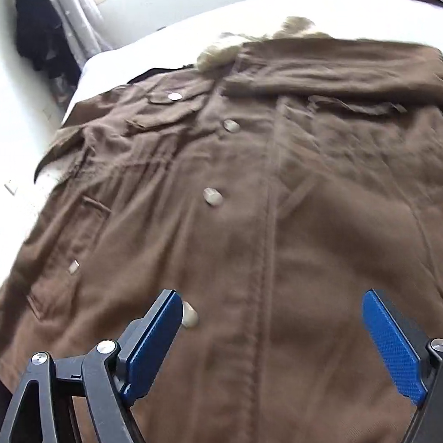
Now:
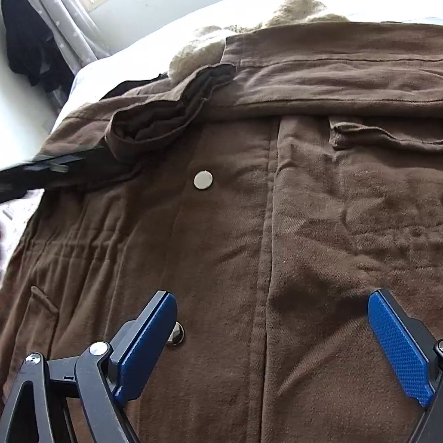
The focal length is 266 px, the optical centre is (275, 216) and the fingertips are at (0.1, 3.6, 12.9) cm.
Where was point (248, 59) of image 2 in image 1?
[257, 59]
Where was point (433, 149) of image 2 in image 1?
[372, 113]
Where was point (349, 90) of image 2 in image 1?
[324, 82]
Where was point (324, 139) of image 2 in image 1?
[306, 108]
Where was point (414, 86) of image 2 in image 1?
[367, 80]
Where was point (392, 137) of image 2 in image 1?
[347, 106]
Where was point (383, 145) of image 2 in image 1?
[342, 111]
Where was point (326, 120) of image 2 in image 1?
[307, 98]
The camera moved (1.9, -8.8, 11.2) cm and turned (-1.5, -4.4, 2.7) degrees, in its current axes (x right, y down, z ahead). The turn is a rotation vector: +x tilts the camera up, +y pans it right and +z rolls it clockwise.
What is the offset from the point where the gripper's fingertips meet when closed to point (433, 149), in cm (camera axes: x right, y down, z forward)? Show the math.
In image 1: (372, 113)
Lens distortion: too large to triangulate
Depth by eye ≈ 15.6 cm
Right of the camera ≈ 10.9 cm
Down from the camera ≈ -4.7 cm
Offset = (right, down, depth) - fingertips = (10.9, -4.7, 15.6) - (0.1, 3.6, 12.9) = (10.8, -8.3, 2.7) cm
Between the fingers? no
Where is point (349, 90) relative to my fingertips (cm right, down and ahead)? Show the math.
In image 1: (324, 82)
Lens distortion: too large to triangulate
Depth by eye ≈ 20.7 cm
Right of the camera ≈ 6.5 cm
Down from the camera ≈ -11.0 cm
Offset = (right, down, depth) - fingertips = (6.5, -11.0, 20.7) - (0.1, 3.6, 12.9) = (6.4, -14.6, 7.8) cm
Between the fingers? no
